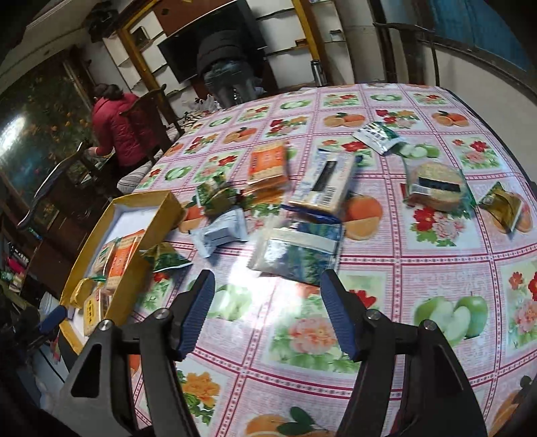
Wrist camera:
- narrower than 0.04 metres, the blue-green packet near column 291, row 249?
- Nope.
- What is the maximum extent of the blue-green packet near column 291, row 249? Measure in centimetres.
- 8.3 centimetres.
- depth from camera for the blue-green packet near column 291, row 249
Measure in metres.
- 0.195 metres.
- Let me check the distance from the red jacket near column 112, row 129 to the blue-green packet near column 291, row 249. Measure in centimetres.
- 149.7 centimetres.
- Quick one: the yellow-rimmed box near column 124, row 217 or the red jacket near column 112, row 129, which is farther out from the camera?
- The red jacket.
